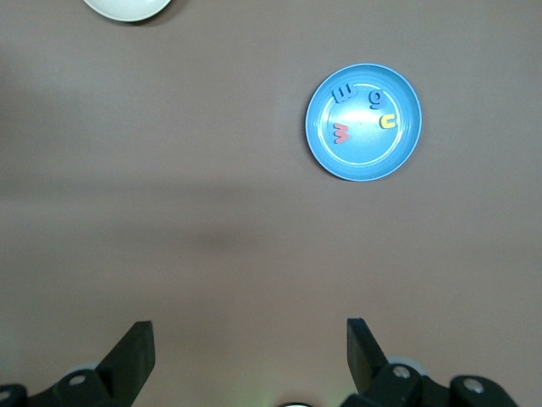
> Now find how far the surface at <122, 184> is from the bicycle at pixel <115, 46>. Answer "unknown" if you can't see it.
unknown
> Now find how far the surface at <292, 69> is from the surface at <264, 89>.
About 0.059 m.
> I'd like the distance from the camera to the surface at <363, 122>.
About 0.576 m.
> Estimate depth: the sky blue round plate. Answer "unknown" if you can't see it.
About 0.586 m.
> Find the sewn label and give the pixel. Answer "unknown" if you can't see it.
unknown
